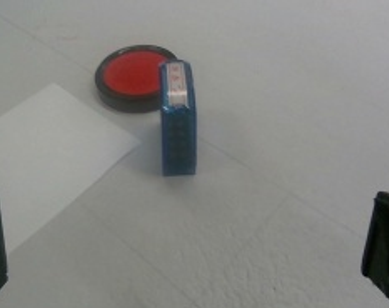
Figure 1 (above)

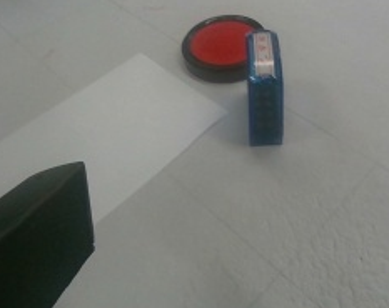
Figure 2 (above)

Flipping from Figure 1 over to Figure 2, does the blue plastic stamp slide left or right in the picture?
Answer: Right
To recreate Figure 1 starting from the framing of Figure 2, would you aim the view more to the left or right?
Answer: Right
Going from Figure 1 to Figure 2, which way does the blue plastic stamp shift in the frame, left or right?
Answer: Right
